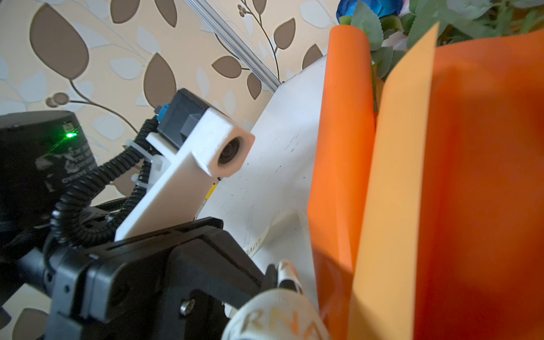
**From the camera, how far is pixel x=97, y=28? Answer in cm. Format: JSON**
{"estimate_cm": 48.3}

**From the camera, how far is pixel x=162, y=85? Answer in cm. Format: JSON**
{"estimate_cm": 55.8}

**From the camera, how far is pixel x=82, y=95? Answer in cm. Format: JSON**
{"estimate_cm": 47.3}

